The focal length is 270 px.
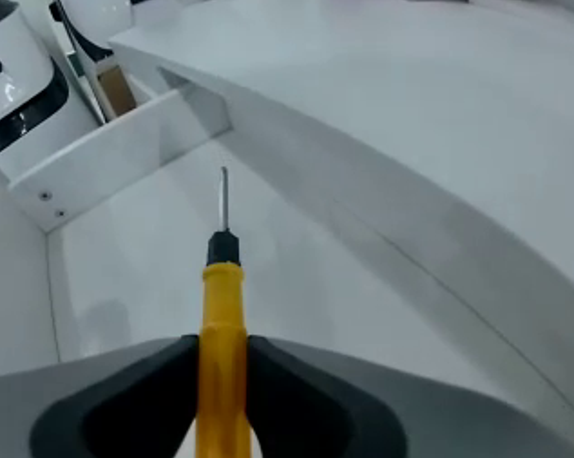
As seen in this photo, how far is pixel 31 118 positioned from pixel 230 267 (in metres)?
1.127

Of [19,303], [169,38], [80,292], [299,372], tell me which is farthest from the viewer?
[169,38]

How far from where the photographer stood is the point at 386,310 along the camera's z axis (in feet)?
0.661

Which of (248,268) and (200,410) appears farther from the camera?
(248,268)

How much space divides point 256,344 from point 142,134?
11.18 inches

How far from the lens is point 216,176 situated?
301mm

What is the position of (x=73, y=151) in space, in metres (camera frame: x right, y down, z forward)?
(-0.232, -0.084, 0.234)

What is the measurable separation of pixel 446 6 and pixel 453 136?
0.321 m

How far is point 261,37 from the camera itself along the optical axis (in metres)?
0.220

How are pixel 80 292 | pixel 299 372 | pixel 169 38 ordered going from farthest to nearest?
pixel 169 38, pixel 80 292, pixel 299 372

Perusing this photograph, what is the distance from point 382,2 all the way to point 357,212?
28.6 cm

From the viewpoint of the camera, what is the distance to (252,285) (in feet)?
0.722

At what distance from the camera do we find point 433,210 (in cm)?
9.8

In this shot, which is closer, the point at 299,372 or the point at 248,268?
the point at 299,372

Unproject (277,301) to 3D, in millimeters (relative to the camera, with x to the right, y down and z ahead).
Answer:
(-6, 56, 211)

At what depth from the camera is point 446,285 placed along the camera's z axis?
20.5 centimetres

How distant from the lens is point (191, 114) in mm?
307

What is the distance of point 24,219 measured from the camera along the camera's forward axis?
22.1 centimetres

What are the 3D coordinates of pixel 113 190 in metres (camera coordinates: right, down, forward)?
(-0.214, -0.045, 0.293)

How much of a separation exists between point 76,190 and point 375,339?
33.9 centimetres

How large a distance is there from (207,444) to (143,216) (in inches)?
9.51

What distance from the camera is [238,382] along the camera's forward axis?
10.3cm

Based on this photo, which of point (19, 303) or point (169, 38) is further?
point (169, 38)
